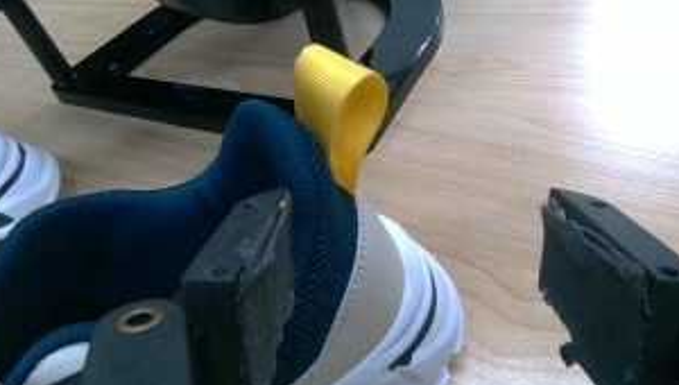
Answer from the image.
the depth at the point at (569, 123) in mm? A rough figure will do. 251 mm
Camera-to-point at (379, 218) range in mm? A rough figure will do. 154 mm
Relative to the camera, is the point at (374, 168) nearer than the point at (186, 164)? yes
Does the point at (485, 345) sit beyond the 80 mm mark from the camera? yes
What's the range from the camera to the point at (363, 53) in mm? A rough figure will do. 342 mm
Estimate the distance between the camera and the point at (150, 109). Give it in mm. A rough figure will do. 335 mm
